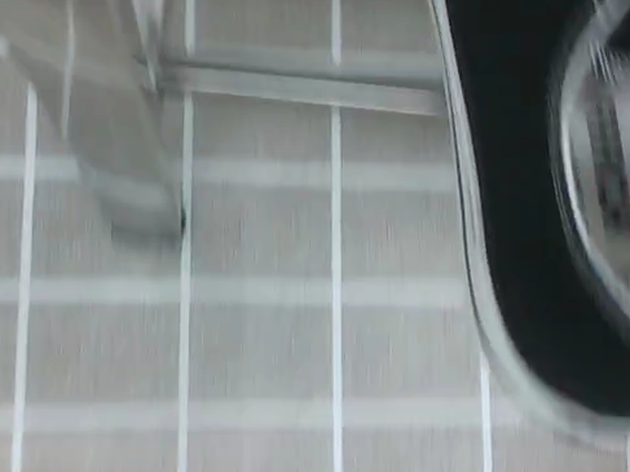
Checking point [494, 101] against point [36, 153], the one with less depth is point [494, 101].
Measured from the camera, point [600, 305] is 0.25 m away.
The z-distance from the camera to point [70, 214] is 0.37 m.
